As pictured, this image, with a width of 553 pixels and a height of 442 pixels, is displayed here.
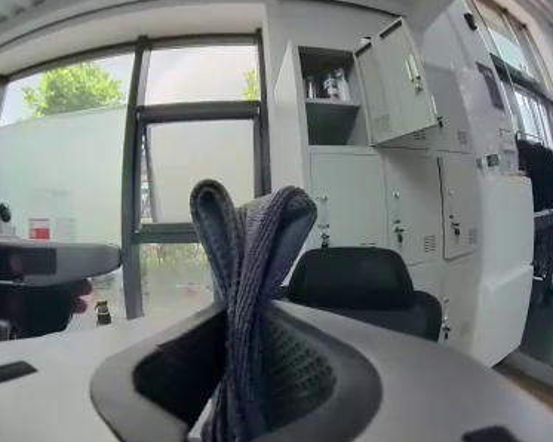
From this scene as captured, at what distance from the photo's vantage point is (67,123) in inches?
47.22

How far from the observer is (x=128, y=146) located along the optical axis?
124.4 cm

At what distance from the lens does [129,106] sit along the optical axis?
1229 millimetres

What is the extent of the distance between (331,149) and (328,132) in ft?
1.109

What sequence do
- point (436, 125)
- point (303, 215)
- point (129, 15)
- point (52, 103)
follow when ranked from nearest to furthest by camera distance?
1. point (303, 215)
2. point (436, 125)
3. point (129, 15)
4. point (52, 103)

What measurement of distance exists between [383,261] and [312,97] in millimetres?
706

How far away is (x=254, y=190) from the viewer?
158.3 cm

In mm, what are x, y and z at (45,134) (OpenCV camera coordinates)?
(-1860, -655, 1160)

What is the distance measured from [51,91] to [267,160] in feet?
6.514

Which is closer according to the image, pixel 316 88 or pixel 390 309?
pixel 390 309

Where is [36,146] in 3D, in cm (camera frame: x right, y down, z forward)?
(-194.6, -55.6, 114.7)

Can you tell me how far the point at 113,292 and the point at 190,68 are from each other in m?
1.790

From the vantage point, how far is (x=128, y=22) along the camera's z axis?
104.4 centimetres

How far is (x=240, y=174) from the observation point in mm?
1551

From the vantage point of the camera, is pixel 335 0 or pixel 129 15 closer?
pixel 129 15

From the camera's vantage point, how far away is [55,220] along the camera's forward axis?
77.0 cm

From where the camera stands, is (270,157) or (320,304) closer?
(320,304)

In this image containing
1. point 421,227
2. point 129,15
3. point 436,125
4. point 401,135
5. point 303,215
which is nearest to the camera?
point 303,215

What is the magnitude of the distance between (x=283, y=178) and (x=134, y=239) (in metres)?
1.049

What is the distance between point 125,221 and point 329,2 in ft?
7.261

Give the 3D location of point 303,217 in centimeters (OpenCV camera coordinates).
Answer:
(1.3, -0.2, 10.7)

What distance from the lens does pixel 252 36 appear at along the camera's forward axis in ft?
4.720

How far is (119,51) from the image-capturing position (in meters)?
1.231
